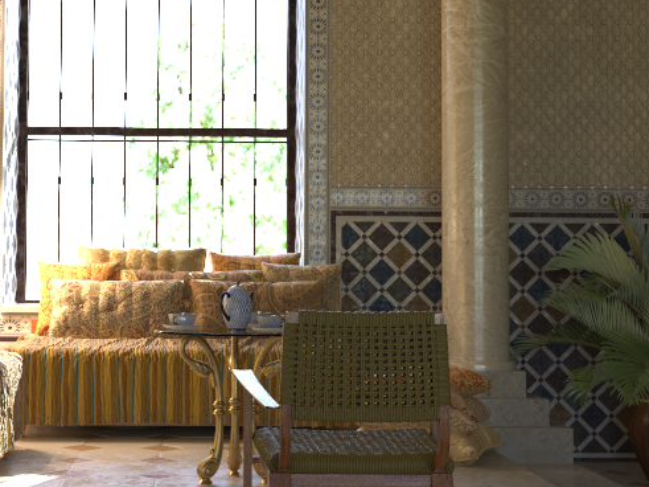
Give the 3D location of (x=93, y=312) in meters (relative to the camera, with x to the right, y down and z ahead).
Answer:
(-1.98, 0.60, 9.91)

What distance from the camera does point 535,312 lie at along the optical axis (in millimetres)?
11170

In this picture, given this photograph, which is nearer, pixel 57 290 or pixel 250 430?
pixel 250 430

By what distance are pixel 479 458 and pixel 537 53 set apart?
423 centimetres

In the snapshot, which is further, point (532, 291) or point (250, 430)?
point (532, 291)

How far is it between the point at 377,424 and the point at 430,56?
398 centimetres

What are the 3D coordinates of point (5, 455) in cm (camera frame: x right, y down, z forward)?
(-233, 156, 844)

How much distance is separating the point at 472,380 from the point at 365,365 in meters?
4.58

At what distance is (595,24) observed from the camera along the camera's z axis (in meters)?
11.3

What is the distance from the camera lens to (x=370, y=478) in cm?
466

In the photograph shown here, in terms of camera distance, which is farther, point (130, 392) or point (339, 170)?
point (339, 170)

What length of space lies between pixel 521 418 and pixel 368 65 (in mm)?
3527

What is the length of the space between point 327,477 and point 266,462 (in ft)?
0.82

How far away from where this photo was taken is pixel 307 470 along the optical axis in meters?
4.62

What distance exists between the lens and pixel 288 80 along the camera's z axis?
11926 millimetres

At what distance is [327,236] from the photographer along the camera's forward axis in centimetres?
1097

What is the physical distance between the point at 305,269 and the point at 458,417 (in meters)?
2.50

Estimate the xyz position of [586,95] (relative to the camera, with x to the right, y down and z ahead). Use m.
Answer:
(2.45, -1.39, 11.27)

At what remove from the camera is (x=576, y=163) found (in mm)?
11254

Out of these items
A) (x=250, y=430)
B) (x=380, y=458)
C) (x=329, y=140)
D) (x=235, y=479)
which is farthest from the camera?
(x=329, y=140)

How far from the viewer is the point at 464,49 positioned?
33.6 feet

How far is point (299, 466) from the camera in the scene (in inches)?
182

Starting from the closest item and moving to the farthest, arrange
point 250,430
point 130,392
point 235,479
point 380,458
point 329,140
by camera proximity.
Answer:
1. point 380,458
2. point 250,430
3. point 235,479
4. point 130,392
5. point 329,140
